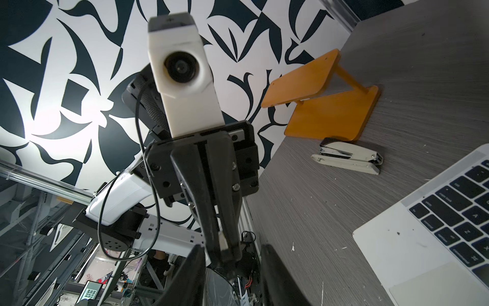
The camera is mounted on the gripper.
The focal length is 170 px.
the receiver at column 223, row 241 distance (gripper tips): 0.9 cm
